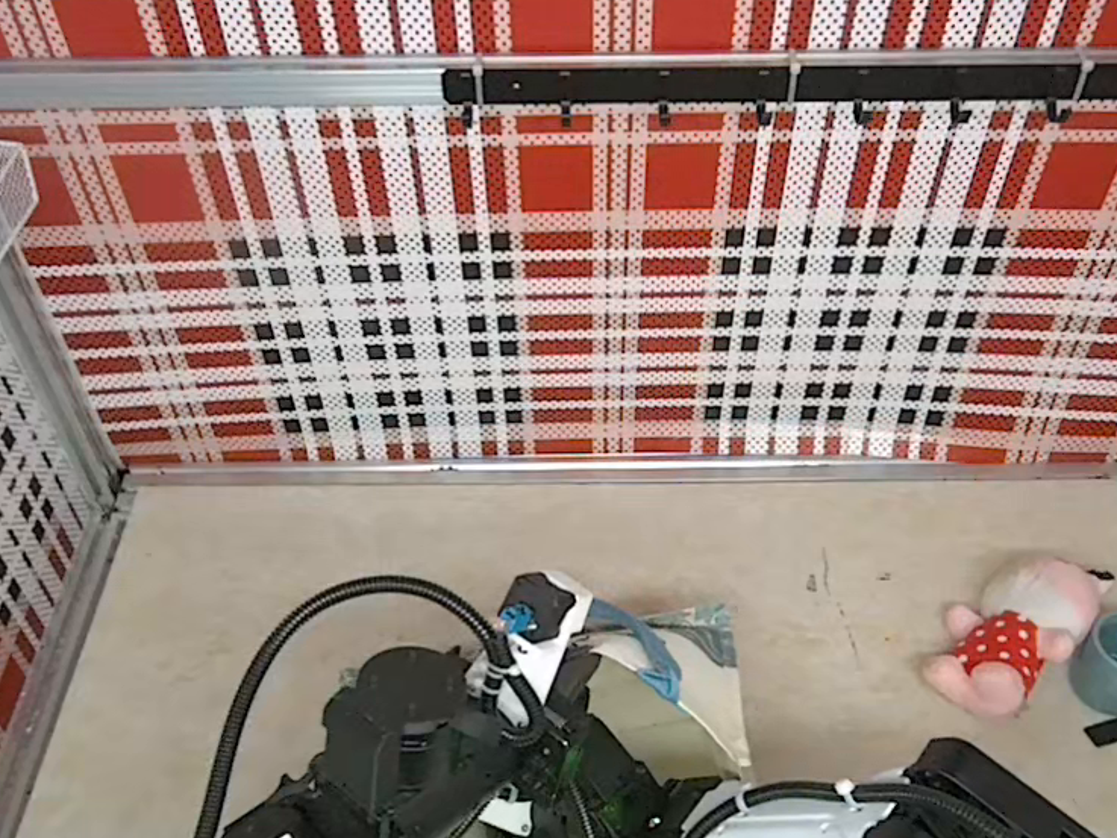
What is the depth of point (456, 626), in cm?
61.4
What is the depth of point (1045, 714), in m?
1.03
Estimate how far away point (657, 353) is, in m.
1.19
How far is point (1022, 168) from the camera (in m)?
1.00
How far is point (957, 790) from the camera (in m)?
0.56
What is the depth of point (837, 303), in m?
1.13
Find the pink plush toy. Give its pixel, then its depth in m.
(1028, 615), 1.020 m
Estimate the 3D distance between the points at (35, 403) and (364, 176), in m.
0.42
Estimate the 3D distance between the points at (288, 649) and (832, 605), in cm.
64.9
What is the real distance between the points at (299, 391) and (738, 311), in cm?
48.0
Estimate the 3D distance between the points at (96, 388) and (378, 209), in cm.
38.9
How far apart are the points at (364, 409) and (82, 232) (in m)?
0.33
